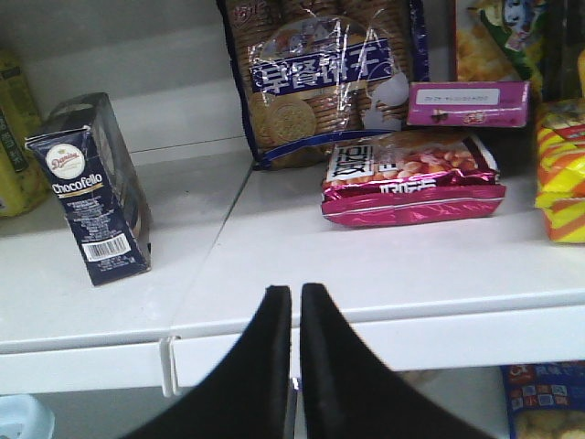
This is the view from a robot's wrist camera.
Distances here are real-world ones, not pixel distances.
Query: Report the point-to-point distance between the point at 433,277 and the point at 355,179.
Result: My estimate is 0.091 meters.
Query: Can you tell me whether the point at 70,77 or the point at 314,108 is closer to the camera?
Result: The point at 314,108 is closer.
Query: Along the camera's depth axis, how much farther is the point at 433,277 than the point at 286,324?
Result: I'd say 0.170 meters.
Query: Let me know the depth of the point at 164,110.
Result: 0.586 meters or so.
Query: What's the depth to the point at 37,45?
Result: Somewhere near 0.565 meters.
